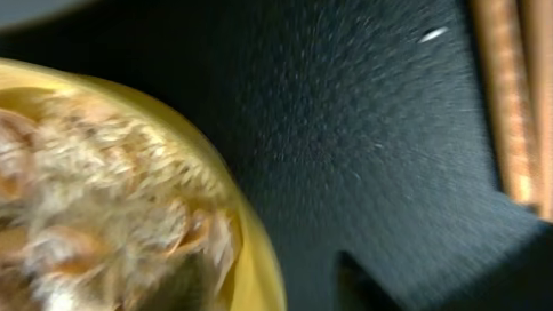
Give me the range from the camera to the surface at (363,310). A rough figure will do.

3 inches

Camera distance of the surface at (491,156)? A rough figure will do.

5 inches

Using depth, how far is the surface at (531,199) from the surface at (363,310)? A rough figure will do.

4 inches

